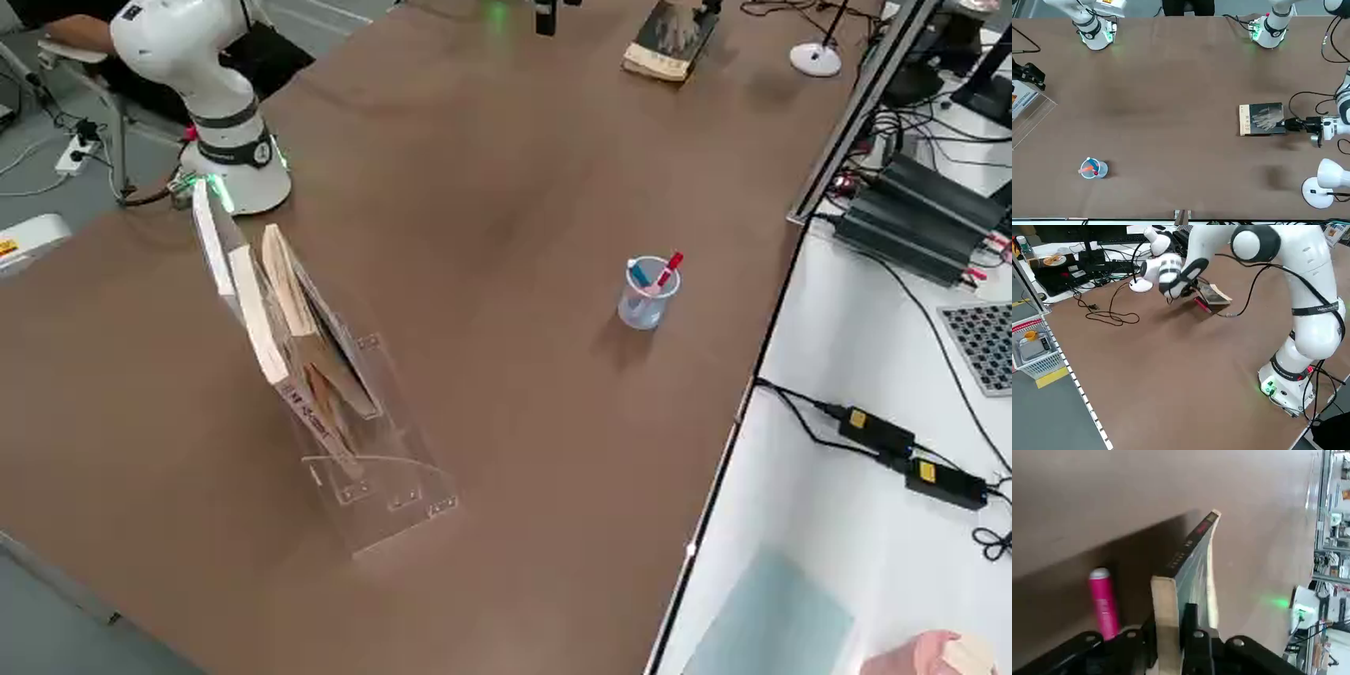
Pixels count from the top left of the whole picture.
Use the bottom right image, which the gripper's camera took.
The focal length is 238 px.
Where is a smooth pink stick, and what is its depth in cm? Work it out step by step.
Location: (1104, 603)
Edges: (1094, 605), (1115, 601)
Size in the image = √((1115 - 1094)² + (605 - 601)²) = 21 px
True size ≈ 1.8 cm
Depth = focal length × true size / size in the image = 238 × 1.8 / 21 = 20.4 cm
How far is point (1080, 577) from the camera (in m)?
0.197
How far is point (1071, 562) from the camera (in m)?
0.190
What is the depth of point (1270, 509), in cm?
65.0
